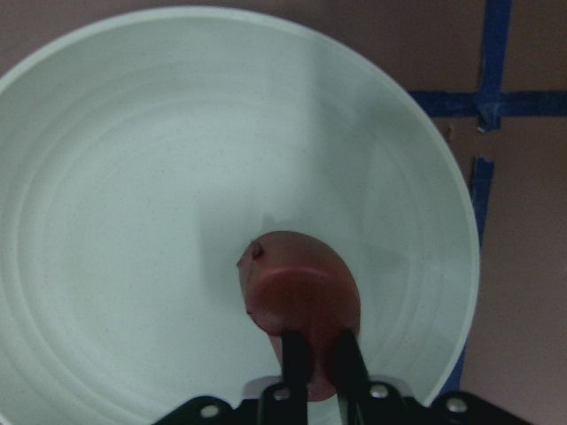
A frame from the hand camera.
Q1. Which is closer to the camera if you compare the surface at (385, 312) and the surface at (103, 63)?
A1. The closer one is the surface at (103, 63).

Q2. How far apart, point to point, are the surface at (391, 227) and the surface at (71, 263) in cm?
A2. It comes to 12.9 cm.

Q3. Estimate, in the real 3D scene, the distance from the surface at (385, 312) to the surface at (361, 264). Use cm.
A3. It comes to 2.4 cm.

